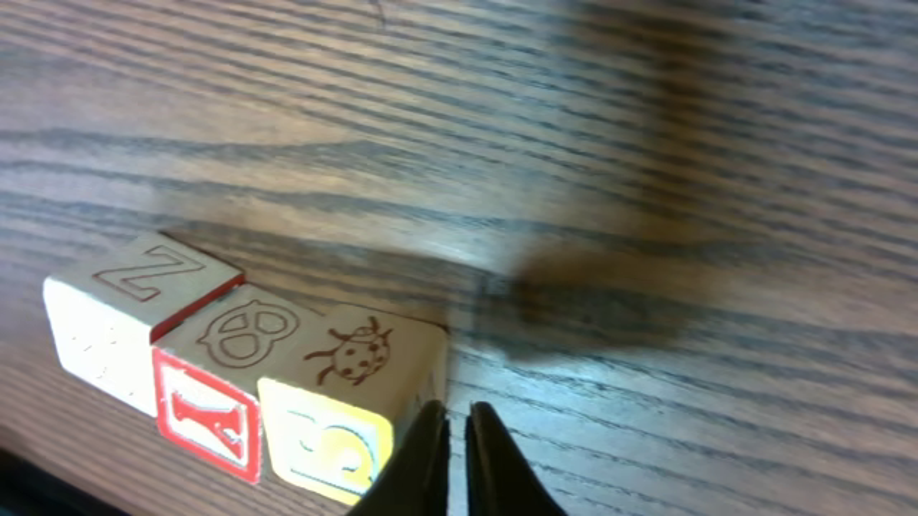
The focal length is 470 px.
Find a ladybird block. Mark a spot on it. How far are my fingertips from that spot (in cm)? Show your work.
Where the fingertips would meet: pixel (454, 426), depth ≈ 9.5 cm
Ladybird block: pixel (346, 394), depth ≈ 9.0 cm
Ahead = object depth - fingertip depth = 9.0 - 9.5 = -0.5 cm
Right of the fingertips ≈ -2.1 cm
Down from the fingertips ≈ -0.8 cm
Total distance = sqrt(ahead^2 + right^2 + down^2) = sqrt((-0.5)^2 + (-2.1)^2 + (-0.8)^2) = 2.3 cm
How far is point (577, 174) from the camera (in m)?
0.09
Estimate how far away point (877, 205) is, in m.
0.07
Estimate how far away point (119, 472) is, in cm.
20.2
